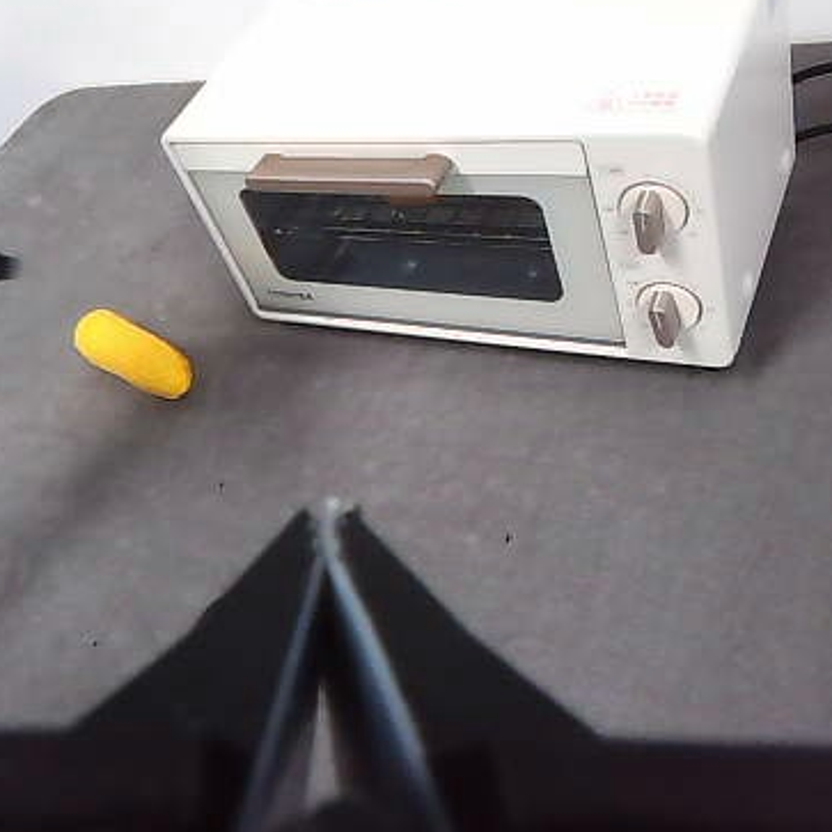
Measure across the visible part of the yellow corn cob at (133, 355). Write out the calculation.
Physical span ≈ 4.5 cm
Edge pixels: (121, 379), (148, 328)
Span in the image = √((148 - 121)² + (379 - 328)²) = 58 px
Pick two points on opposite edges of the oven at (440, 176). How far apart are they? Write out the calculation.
Physical span ≈ 41.2 cm
Edge pixels: (191, 199), (794, 144)
Span in the image = √((794 - 191)² + (199 - 144)²) = 606 px
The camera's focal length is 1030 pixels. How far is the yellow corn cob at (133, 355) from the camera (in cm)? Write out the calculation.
Depth = focal length × physical span / span in the image = 1030 × 4.5 / 58 = 79.9 cm
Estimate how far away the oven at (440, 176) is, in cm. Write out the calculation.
Depth = focal length × physical span / span in the image = 1030 × 41.2 / 606 = 70.0 cm
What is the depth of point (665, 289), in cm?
60.0
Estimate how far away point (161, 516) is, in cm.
72.8
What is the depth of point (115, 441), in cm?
79.7
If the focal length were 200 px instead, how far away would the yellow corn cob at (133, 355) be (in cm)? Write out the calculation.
Depth = focal length × physical span / span in the image = 200 × 4.5 / 58 = 15.5 cm
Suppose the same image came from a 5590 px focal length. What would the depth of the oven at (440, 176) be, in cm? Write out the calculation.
Depth = focal length × physical span / span in the image = 5590 × 41.2 / 606 = 380.0 cm
